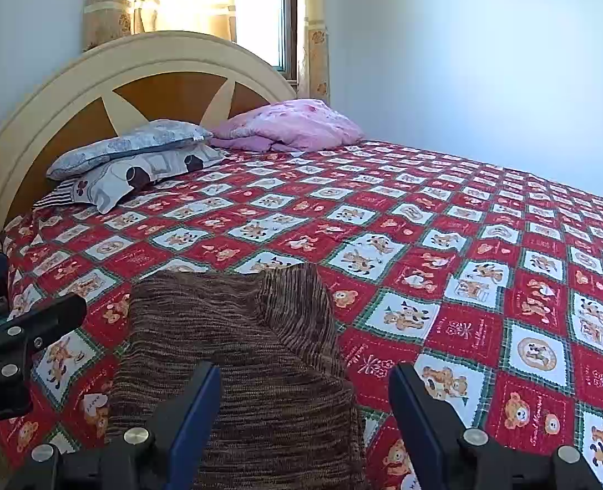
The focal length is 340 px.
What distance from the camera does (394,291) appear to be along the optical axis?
1.389ft

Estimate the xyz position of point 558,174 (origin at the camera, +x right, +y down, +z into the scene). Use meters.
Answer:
(1.688, -0.514, 1.755)

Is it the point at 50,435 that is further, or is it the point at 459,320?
the point at 459,320

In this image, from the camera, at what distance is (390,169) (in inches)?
41.03

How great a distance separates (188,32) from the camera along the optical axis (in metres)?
1.171

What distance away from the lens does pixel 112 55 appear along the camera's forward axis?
3.131 ft

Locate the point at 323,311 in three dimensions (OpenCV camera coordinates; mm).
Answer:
(21, 63, 319)

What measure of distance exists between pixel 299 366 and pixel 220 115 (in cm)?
143.8

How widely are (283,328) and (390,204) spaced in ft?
1.613

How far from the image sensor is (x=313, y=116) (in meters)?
1.440

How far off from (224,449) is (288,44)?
2109mm

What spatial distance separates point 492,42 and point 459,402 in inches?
93.09

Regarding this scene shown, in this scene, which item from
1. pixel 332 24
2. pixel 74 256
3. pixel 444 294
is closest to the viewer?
pixel 444 294

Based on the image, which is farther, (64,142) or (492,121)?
(492,121)

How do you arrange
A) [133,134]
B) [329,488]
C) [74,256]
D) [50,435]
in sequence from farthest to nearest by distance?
[133,134] → [74,256] → [50,435] → [329,488]

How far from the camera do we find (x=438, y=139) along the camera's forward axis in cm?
216.3

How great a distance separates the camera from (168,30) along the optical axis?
45.19 inches

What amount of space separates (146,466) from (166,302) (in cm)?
26.0

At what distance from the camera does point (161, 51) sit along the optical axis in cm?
110.9

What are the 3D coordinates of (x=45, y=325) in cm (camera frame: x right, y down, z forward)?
(-11.3, 3.2, 11.6)

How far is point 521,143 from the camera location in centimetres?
184.6

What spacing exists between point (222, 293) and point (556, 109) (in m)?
2.354
